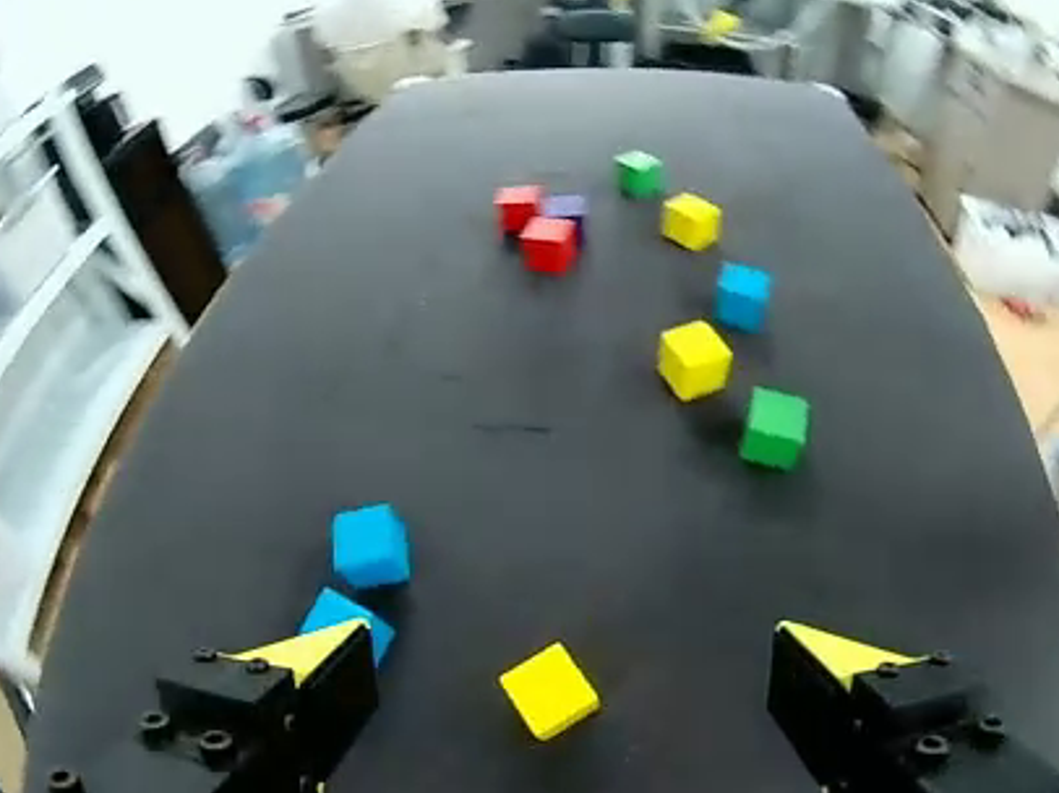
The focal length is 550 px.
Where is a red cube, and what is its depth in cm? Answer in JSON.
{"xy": [549, 236], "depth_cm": 38.4}
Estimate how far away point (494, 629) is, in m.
0.250
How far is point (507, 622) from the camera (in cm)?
25.2
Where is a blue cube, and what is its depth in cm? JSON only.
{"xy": [369, 536], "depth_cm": 25.1}
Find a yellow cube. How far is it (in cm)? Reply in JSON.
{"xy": [549, 689], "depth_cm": 20.7}
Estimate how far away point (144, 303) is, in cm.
133.6
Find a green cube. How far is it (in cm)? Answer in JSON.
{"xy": [773, 436], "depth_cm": 27.5}
